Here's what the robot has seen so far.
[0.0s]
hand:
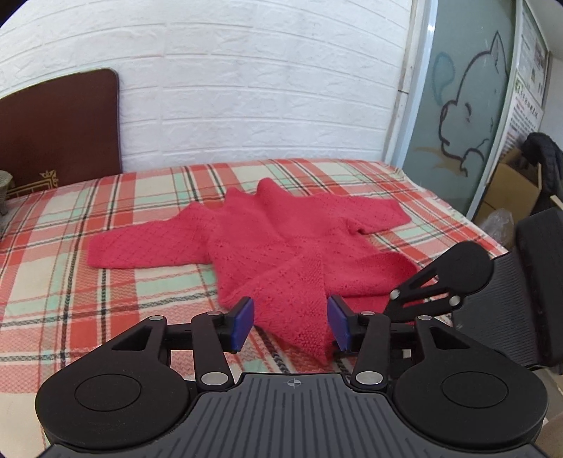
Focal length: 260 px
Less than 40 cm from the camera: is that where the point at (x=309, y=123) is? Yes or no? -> no
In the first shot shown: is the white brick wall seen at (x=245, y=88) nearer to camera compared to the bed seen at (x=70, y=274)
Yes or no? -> no
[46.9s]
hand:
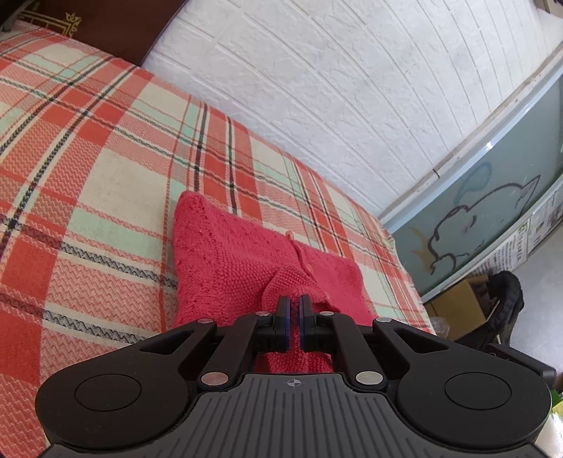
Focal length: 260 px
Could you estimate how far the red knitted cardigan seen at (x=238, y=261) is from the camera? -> about 18.4 cm
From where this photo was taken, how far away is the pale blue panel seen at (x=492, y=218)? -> about 107.7 cm
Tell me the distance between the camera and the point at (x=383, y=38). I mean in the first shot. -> about 59.7 cm
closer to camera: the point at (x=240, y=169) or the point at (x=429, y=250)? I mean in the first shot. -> the point at (x=429, y=250)
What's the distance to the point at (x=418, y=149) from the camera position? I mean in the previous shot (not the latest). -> about 90.2 cm
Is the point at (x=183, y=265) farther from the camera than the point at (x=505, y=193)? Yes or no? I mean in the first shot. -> no
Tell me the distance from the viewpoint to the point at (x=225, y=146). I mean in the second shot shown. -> about 36.8 cm
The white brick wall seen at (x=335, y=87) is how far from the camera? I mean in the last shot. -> about 50.2 cm
